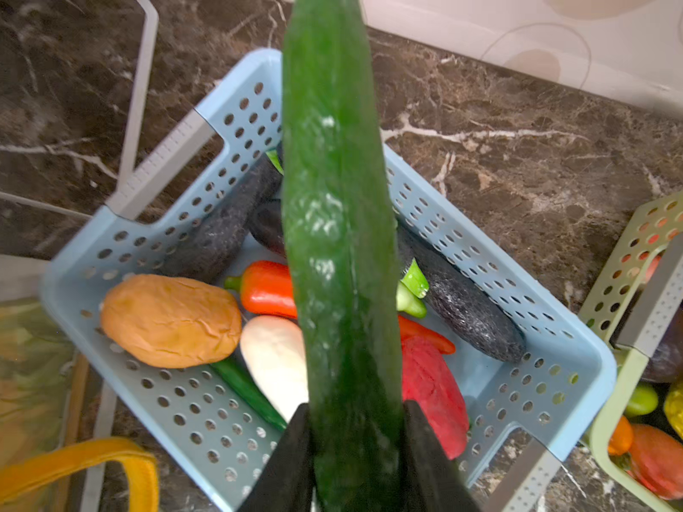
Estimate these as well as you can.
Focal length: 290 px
Depth of pixel <498, 365> from the viewer, in cm? Format: JSON -> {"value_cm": 23.4}
For pixel <172, 80> and pixel <275, 338>, how much farther from the camera is the first, in cm? Format: JSON -> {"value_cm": 8.4}
Estimate the distance between the camera and pixel <442, 158>. Measure in cm. Format: JSON -> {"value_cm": 26.3}
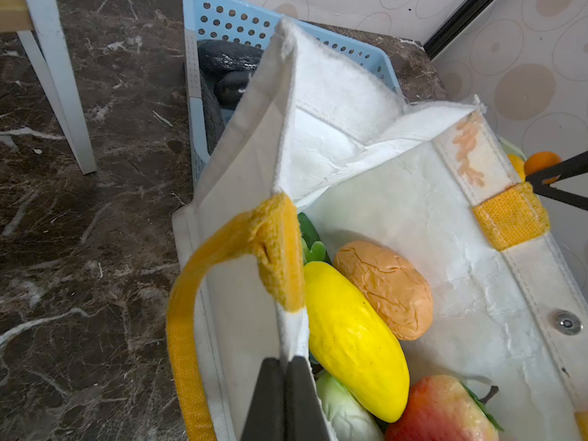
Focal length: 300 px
Depth of pixel <249, 115> from the viewer, in cm? Format: JSON -> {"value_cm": 13.7}
For pixel <210, 126> and pixel <163, 427>, how much farther from the camera is the first, in cm? Format: JSON -> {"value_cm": 7.5}
Estimate the distance between the camera and pixel <160, 101>. Measure in cm. Format: JSON -> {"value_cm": 33.7}
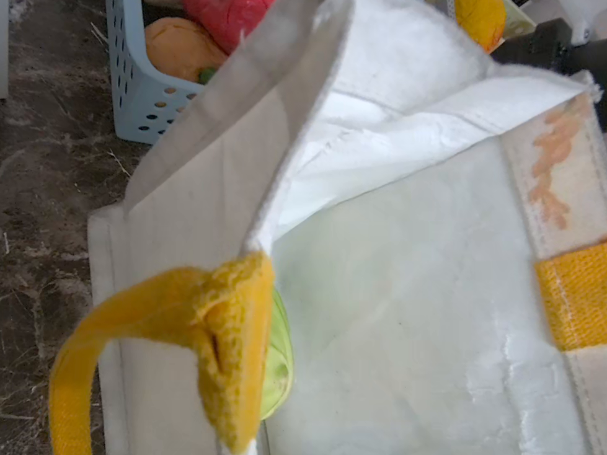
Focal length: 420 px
Depth of pixel <491, 255> from the viewer, in cm? Format: JSON -> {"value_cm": 22.0}
For pixel <43, 49> and pixel <466, 413>, how much farther from the camera is the first, in cm? Format: JSON -> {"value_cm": 3.8}
Estimate the distance between the camera and pixel <411, 384>. Measure in cm. Format: JSON -> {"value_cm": 26.0}
